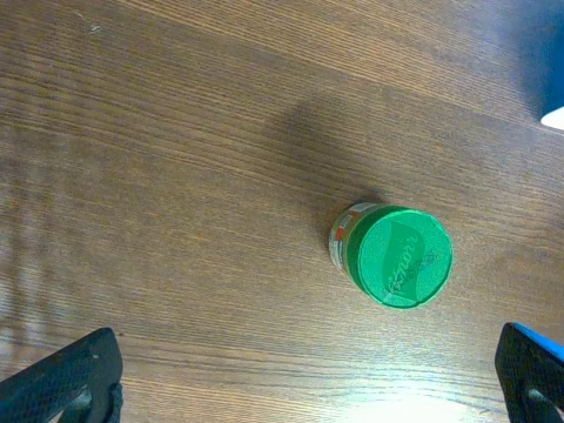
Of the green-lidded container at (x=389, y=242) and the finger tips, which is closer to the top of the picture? the green-lidded container at (x=389, y=242)
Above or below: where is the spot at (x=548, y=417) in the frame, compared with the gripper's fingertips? below
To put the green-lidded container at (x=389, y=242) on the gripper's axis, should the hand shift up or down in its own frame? down
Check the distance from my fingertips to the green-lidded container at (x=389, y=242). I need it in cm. 15.5
